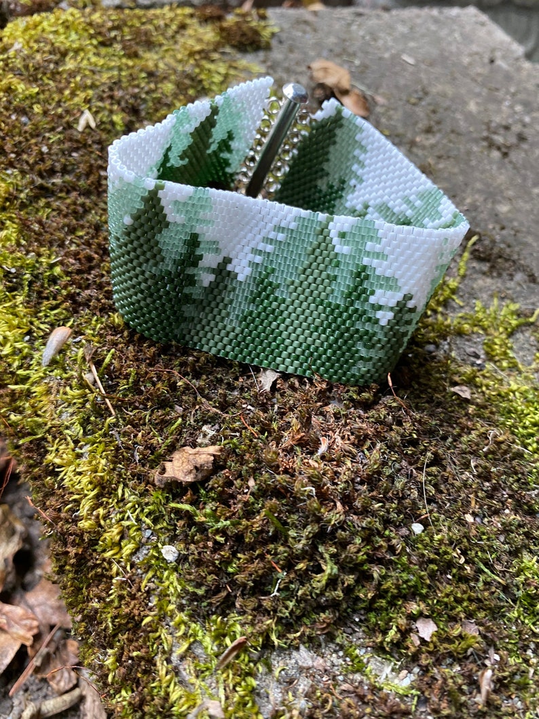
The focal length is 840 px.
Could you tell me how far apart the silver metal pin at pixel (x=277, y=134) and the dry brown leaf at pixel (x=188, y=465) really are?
2.9 inches
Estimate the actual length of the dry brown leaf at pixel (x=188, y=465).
0.5 inches
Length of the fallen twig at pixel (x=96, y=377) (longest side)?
0.6 inches
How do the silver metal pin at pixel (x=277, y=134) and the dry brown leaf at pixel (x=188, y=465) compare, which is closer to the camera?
the dry brown leaf
